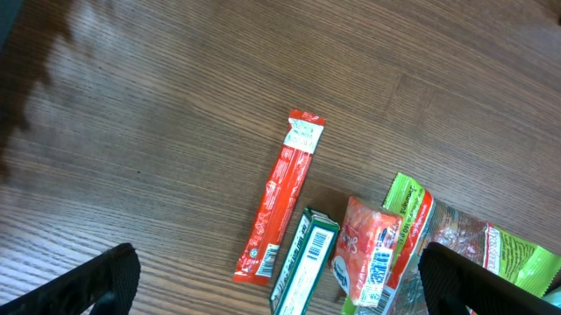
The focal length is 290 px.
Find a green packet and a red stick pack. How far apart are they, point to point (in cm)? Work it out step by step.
Green packet: at (314, 240), depth ≈ 22.3 cm
Red stick pack: at (256, 262), depth ≈ 24.1 cm
Offset across the image ≈ 5.3 cm
Depth offset = 24.1 − 22.3 = 1.8 cm
Distance = √(offset across the image² + depth offset²) = √(5.3² + 1.8²) = 5.6 cm
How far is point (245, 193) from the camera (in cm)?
24.2
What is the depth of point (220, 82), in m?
0.228
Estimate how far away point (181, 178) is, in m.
0.231
